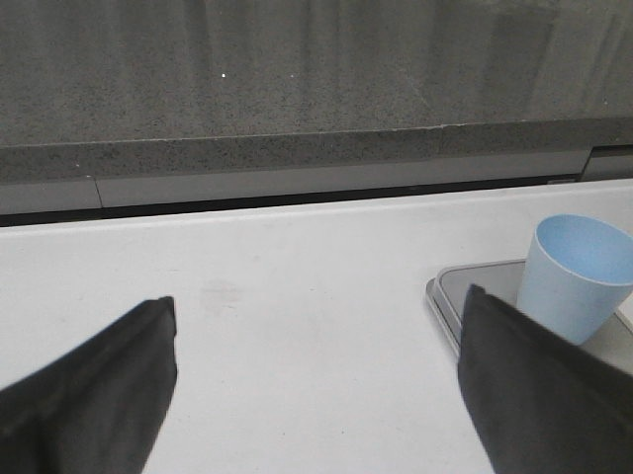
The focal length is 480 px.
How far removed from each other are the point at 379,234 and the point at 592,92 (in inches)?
13.54

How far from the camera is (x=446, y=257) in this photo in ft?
1.673

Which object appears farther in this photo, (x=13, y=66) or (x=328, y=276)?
(x=13, y=66)

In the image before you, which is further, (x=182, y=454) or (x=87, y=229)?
(x=87, y=229)

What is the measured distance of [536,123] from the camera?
0.556 meters

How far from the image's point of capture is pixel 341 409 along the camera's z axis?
1.214 ft

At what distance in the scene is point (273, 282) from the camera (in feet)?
1.539

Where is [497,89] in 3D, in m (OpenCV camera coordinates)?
(0.229, -0.159, 0.618)

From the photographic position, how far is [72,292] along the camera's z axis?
1.468 ft

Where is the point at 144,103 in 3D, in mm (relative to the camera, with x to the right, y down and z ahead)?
(-192, -125, 542)

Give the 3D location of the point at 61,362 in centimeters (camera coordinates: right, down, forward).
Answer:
(-4.1, 2.4, 7.8)

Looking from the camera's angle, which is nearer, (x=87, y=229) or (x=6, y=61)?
(x=87, y=229)

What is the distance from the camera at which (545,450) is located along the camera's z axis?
80 mm

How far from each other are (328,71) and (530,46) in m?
0.340

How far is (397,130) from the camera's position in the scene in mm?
525

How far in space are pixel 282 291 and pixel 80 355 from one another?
1.258ft

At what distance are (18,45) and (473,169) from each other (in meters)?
0.621

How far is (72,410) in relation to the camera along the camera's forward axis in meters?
0.071

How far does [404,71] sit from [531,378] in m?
0.613

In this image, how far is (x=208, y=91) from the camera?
1.889ft

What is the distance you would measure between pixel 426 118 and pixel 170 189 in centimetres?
29.6

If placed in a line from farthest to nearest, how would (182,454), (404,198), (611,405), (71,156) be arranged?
(404,198)
(71,156)
(182,454)
(611,405)

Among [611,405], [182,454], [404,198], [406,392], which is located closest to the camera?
[611,405]
